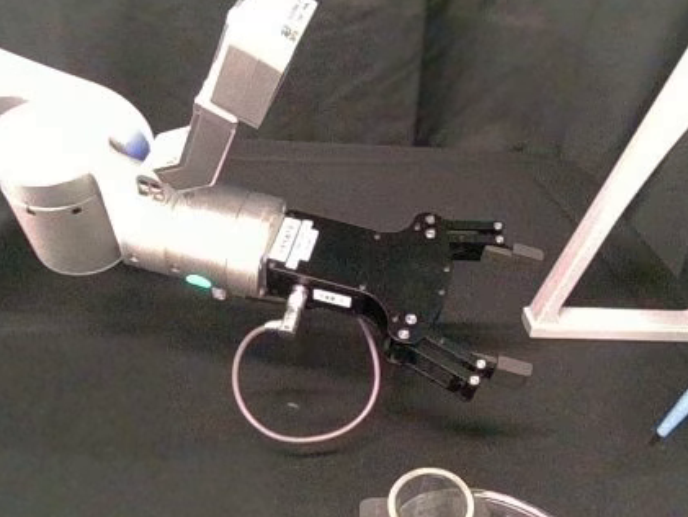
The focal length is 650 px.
1. Which has the lower depth value, the spot at pixel (74,156) or the test tube near (428,509)?
a: the spot at pixel (74,156)
b: the test tube near (428,509)
b
2. How far is the spot at pixel (647,221) from me, looking through this camera?
a: 27.4 cm
b: 81.5 cm
c: 56.7 cm
d: 39.4 cm
b
3. Distance between the test tube near (428,509) and the spot at pixel (366,206) please
a: 104.8 cm
b: 51.7 cm
b
4. More than 59 cm between the camera and the spot at pixel (607,485)?
a: Yes
b: No
b
